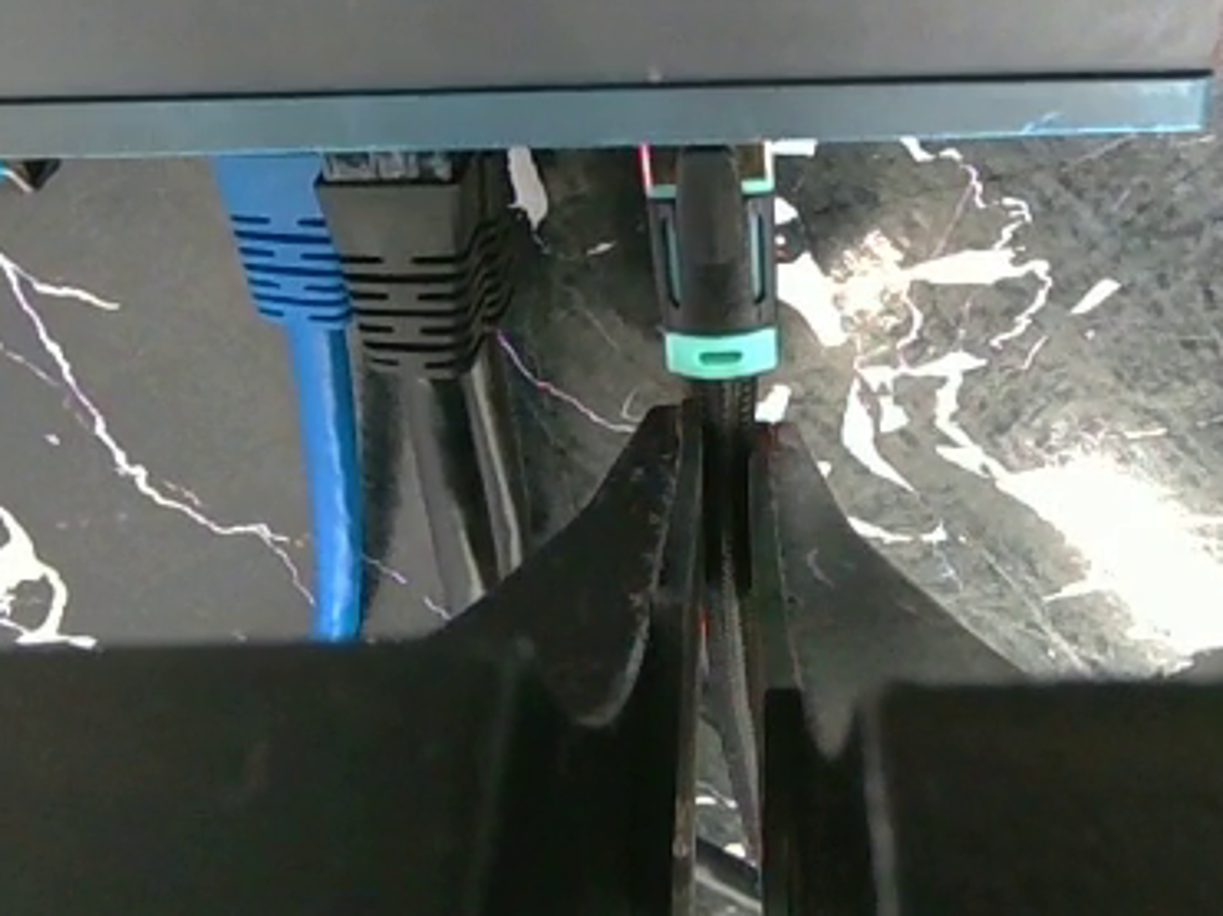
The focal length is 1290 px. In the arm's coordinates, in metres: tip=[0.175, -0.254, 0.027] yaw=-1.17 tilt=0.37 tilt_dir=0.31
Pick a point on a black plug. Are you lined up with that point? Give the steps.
Black plug: pixel (426, 265)
Spot straight below the gripper: (736, 442)
Gap right in the image ≈ -0.028 m
Gap up in the image ≈ 0.033 m
Image right, in the arm's axes = (cos(yaw), sin(yaw)) = (cos(-1.17), sin(-1.17)) = (0.390, -0.921)
Image up, in the arm's axes = (-sin(yaw), cos(yaw)) = (0.921, 0.390)
Move = gap right * image right + gap up * image up = -0.028 * (0.390, -0.921) + 0.033 * (0.921, 0.390) = (0.019, 0.039) m
Goal = tip + move = (0.175, -0.254) + (0.019, 0.039) = (0.194, -0.215) m
Length of the move = sqrt(0.019^2 + 0.039^2) = 0.043 m
Lined up (within 0.02 m)? 0.043 >= 0.02, so no
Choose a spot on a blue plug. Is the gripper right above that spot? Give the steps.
Blue plug: pixel (288, 265)
Spot straight below the gripper: (736, 442)
Gap right in the image ≈ -0.047 m
Gap up in the image ≈ 0.025 m
Image right, in the arm's axes = (cos(yaw), sin(yaw)) = (cos(-1.17), sin(-1.17)) = (0.390, -0.921)
Image up, in the arm's axes = (-sin(yaw), cos(yaw)) = (0.921, 0.390)
Move = gap right * image right + gap up * image up = -0.047 * (0.390, -0.921) + 0.025 * (0.921, 0.390) = (0.005, 0.053) m
Goal = tip + move = (0.175, -0.254) + (0.005, 0.053) = (0.180, -0.201) m
Length of the move = sqrt(0.005^2 + 0.053^2) = 0.053 m
Lined up (within 0.02 m)? 0.053 >= 0.02, so no
